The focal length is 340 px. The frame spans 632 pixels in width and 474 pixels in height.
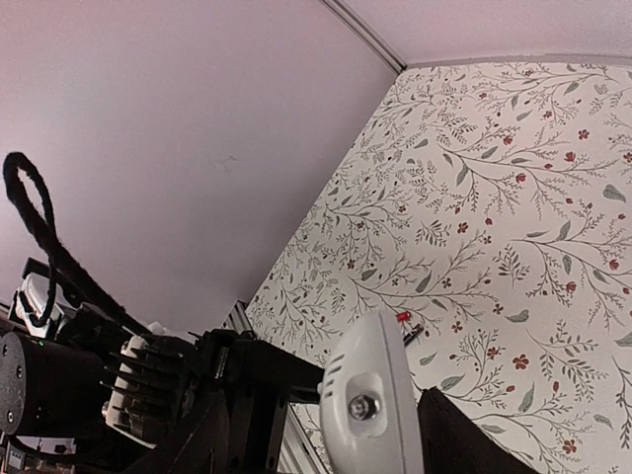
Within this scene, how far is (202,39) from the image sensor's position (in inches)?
23.43

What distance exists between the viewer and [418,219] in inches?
19.56

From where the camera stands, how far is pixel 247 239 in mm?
783

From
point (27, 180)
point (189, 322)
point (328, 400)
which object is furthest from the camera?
point (189, 322)

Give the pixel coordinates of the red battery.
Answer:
(403, 316)

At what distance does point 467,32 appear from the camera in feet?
1.705

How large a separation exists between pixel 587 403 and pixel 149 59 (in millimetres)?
855

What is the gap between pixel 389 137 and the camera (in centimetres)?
65.6

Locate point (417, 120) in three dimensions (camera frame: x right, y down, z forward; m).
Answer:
(0.193, -0.222, 0.610)

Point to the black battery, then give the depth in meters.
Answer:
[414,333], 0.404 meters

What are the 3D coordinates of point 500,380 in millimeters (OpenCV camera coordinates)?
(191, 151, 295)

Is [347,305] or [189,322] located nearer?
[347,305]

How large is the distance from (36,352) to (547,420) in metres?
0.395

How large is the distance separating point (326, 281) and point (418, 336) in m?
0.229

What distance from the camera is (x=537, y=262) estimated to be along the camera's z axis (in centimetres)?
32.1

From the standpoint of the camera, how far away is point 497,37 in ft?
1.572

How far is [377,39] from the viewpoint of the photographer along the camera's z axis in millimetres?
732

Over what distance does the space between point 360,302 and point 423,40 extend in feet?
1.864

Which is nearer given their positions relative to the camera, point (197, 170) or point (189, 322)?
point (197, 170)
